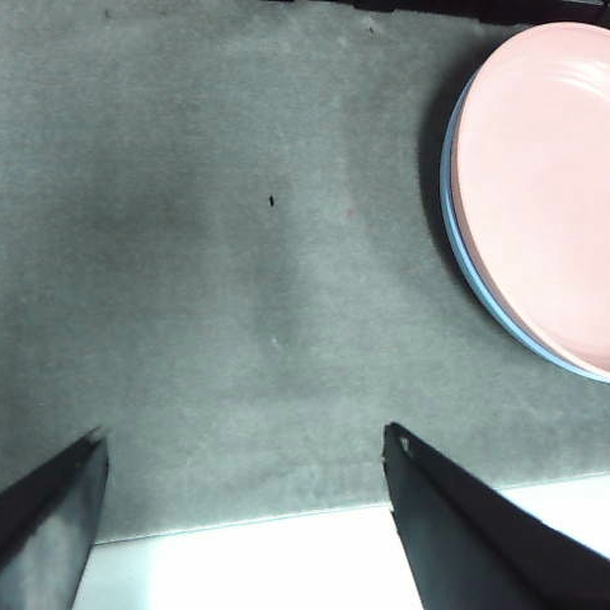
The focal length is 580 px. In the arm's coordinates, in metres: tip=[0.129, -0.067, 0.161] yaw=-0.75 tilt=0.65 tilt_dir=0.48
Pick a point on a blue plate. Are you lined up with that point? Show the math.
Blue plate: pixel (459, 248)
Going straight down, the gripper lands at: (171, 449)
Error right in the image ≈ 0.138 m
Error up in the image ≈ 0.097 m
Image right, in the arm's axes = (cos(yaw), sin(yaw)) = (cos(-0.75), sin(-0.75)) = (0.732, -0.682)
Image up, in the arm's axes = (-sin(yaw), cos(yaw)) = (0.682, 0.732)
Move = error right × image right + error up × image up = 0.138 × (0.732, -0.682) + 0.097 × (0.682, 0.732) = (0.167, -0.023) m
Target = tip + move = (0.129, -0.067) + (0.167, -0.023) = (0.296, -0.090) m
Distance to move = √(0.167² + (-0.023)²) = 0.169 m
Lined up (within 0.02 m)? 0.169 ≥ 0.02, so no
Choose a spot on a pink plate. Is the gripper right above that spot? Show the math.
Pink plate: pixel (549, 139)
Going straight down, the gripper lands at: (171, 449)
Error right in the image ≈ 0.211 m
Error up in the image ≈ 0.173 m
Image right, in the arm's axes = (cos(yaw), sin(yaw)) = (cos(-0.75), sin(-0.75)) = (0.732, -0.682)
Image up, in the arm's axes = (-sin(yaw), cos(yaw)) = (0.682, 0.732)
Move = error right × image right + error up × image up = 0.211 × (0.732, -0.682) + 0.173 × (0.682, 0.732) = (0.272, -0.017) m
Target = tip + move = (0.129, -0.067) + (0.272, -0.017) = (0.401, -0.084) m
Distance to move = √(0.272² + (-0.017)²) = 0.273 m
Lined up (within 0.02 m)? 0.273 ≥ 0.02, so no
